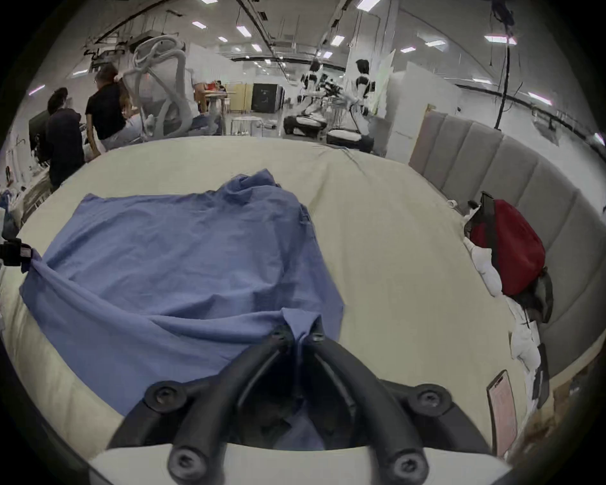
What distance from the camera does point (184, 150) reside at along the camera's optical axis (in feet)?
1.767

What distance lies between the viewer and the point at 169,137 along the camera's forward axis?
2.693 feet

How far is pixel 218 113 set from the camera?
3.609 ft

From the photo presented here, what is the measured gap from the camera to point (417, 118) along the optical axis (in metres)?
1.946

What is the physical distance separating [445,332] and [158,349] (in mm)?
330

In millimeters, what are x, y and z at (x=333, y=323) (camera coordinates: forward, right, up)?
(180, 32, -86)

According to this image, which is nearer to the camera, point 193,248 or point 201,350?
point 201,350

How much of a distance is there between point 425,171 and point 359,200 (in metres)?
0.572

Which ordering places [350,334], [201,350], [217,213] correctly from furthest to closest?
[217,213] → [350,334] → [201,350]

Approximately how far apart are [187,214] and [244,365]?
0.287 m

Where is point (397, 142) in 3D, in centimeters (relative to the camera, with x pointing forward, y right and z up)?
(229.0, 145.3, 154.5)

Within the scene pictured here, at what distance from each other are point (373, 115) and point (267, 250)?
3.270 metres

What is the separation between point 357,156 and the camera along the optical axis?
0.705m

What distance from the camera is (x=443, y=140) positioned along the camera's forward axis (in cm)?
53.5

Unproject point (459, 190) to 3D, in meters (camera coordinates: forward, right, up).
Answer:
(0.489, 0.573, 0.193)

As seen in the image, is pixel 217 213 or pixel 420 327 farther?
pixel 217 213

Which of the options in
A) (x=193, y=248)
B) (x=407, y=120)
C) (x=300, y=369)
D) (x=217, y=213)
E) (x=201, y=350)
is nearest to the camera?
(x=300, y=369)

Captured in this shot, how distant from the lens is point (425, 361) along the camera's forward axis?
0.151 m

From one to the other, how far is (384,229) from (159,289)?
1.206 feet

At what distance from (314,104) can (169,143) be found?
3169 mm

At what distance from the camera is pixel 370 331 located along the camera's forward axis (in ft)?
0.586

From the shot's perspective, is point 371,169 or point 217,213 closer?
point 217,213

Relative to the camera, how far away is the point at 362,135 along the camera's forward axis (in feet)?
7.547
